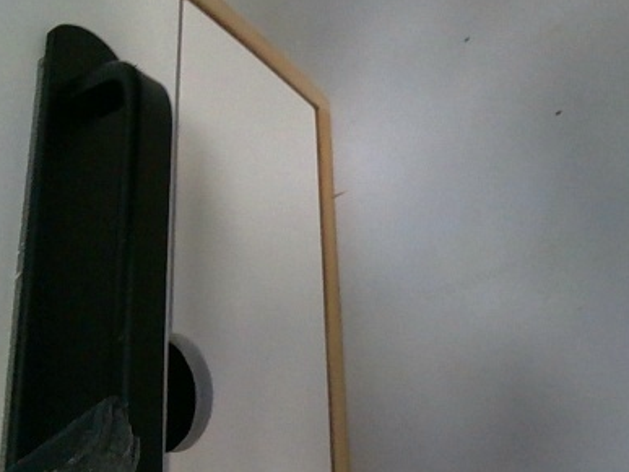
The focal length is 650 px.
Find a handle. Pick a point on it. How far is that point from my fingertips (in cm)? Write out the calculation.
Where the fingertips would meet: at (386, 438), depth ≈ 10.2 cm
Handle: at (93, 310), depth ≈ 17.8 cm
Forward = object depth − fingertip depth = 17.8 − 10.2 = 7.6 cm
Right of the fingertips ≈ -7.4 cm
Down from the fingertips ≈ -1.9 cm
Distance = √(forward² + right² + down²) = √(7.6² + (-7.4)² + (-1.9)²) = 10.8 cm
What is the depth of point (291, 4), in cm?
42.4
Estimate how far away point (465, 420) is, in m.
0.30
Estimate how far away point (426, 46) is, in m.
0.36
